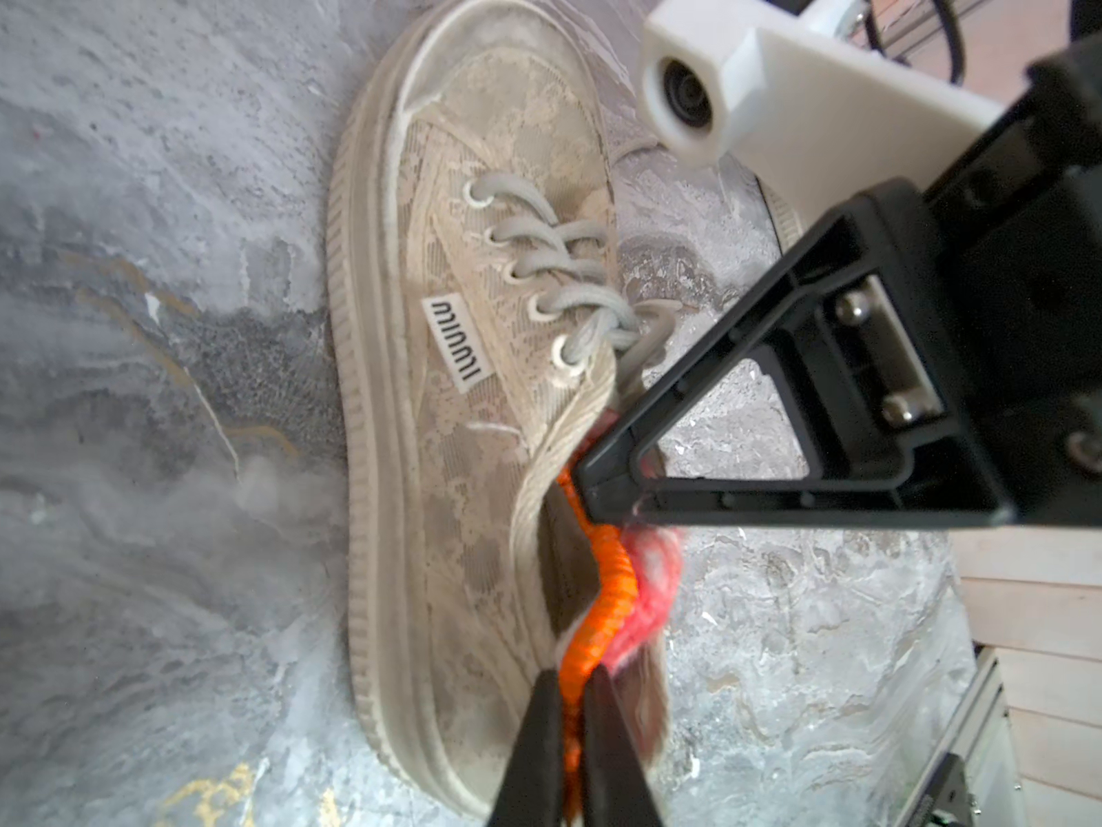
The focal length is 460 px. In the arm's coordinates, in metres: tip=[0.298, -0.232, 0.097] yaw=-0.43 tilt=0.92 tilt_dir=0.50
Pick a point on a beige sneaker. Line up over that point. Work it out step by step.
Beige sneaker: pixel (485, 325)
Spot straight below the gripper: (532, 669)
Error right in the image ≈ -0.010 m
Error up in the image ≈ 0.080 m
Image right, in the arm's axes = (cos(yaw), sin(yaw)) = (cos(-0.43), sin(-0.43)) = (0.909, -0.417)
Image up, in the arm's axes = (-sin(yaw), cos(yaw)) = (0.417, 0.909)
Move = error right × image right + error up × image up = -0.010 × (0.909, -0.417) + 0.080 × (0.417, 0.909) = (0.024, 0.077) m
Target = tip + move = (0.298, -0.232) + (0.024, 0.077) = (0.322, -0.155) m
Distance to move = √(0.024² + 0.077²) = 0.081 m
Lined up already (within 0.02 m)? 0.081 ≥ 0.02, so no
